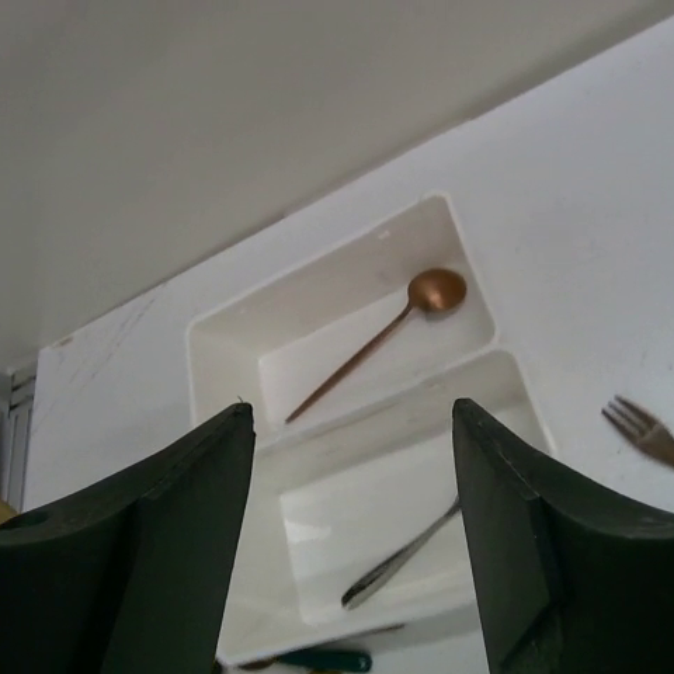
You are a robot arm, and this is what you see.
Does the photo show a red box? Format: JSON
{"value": false}

